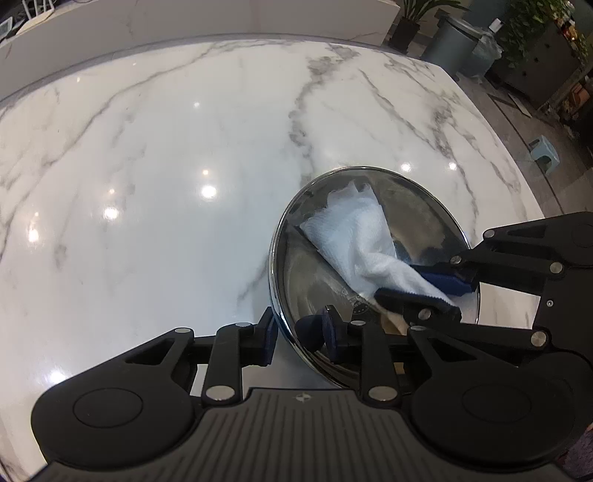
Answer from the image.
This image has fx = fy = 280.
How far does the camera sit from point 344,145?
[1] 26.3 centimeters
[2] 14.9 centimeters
[1]

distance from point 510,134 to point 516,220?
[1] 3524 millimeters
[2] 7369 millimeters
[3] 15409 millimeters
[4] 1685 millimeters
[4]

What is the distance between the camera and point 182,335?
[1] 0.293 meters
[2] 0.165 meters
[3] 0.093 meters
[3]

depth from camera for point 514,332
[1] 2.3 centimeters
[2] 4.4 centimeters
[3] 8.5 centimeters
[3]

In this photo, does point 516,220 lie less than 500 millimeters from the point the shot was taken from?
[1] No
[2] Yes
[2]

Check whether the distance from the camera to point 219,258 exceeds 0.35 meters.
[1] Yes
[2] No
[2]

